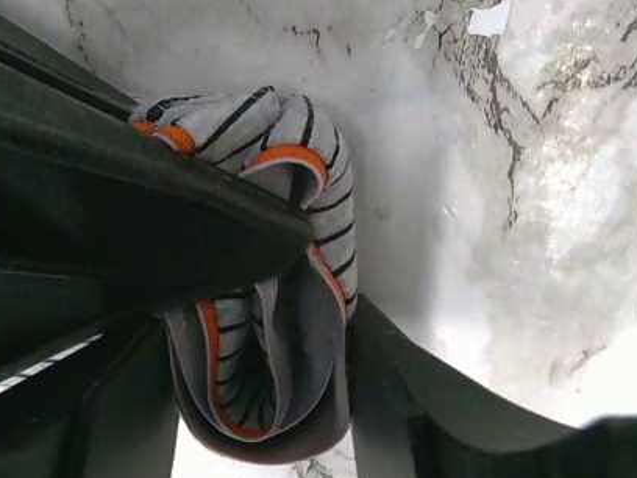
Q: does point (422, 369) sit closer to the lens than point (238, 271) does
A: yep
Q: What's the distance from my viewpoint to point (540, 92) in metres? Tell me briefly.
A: It's about 0.123 m away.
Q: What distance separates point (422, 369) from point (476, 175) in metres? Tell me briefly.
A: Roughly 0.055 m in a straight line.
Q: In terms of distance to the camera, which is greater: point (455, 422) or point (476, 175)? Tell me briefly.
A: Point (476, 175) lies farther out.
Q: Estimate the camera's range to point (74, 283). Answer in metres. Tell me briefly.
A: Close to 0.100 m.
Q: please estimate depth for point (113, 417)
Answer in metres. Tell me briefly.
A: The camera is 0.070 m from point (113, 417).
